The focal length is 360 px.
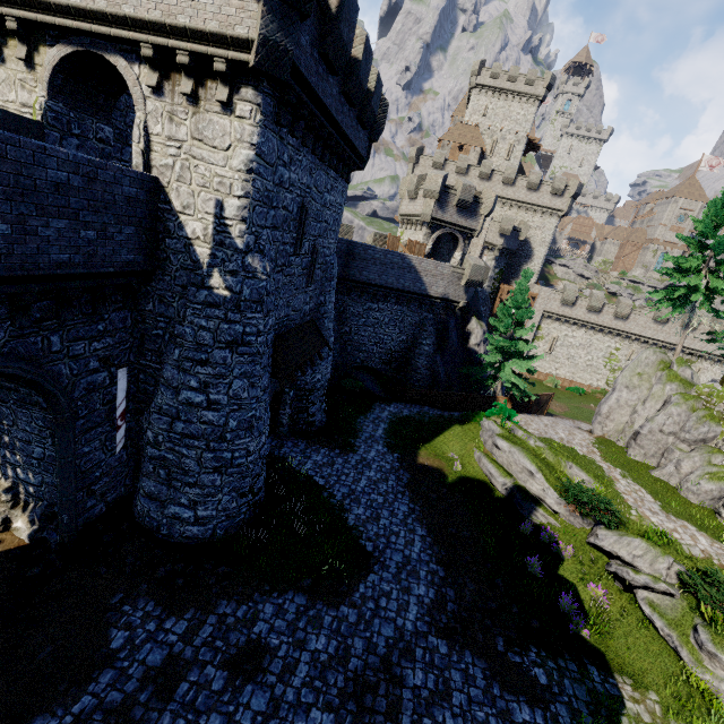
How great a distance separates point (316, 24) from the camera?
959 centimetres

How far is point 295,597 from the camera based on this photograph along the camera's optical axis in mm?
11195

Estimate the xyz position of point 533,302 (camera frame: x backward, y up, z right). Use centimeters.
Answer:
(-4412, 724, 2089)

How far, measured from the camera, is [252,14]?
822 centimetres

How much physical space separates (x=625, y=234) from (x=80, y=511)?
100628 mm

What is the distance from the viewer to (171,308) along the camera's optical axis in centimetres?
1121

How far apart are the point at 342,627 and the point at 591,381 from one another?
45.0 metres

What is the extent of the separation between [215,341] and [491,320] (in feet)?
69.0

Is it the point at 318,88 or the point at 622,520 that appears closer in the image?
the point at 318,88

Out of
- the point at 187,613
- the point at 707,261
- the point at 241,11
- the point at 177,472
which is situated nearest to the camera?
the point at 241,11

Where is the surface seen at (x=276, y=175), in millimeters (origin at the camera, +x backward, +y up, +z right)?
(-10820, 5562, -2553)

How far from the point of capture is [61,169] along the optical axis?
300 inches

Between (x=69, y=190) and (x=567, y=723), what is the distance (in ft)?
57.5

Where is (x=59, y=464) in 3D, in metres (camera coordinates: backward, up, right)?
(-10.15, -2.87, -8.48)

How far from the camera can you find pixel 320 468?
17.5 m

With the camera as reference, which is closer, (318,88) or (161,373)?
(318,88)

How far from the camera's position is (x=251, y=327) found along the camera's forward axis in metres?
11.1

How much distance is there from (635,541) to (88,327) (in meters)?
19.5

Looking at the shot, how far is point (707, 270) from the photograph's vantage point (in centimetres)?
2353

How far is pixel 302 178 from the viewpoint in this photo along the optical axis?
41.5ft

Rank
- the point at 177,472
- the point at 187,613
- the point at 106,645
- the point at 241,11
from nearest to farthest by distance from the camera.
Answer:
the point at 241,11
the point at 106,645
the point at 187,613
the point at 177,472

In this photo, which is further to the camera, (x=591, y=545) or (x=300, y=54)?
(x=591, y=545)

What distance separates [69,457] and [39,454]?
121 centimetres
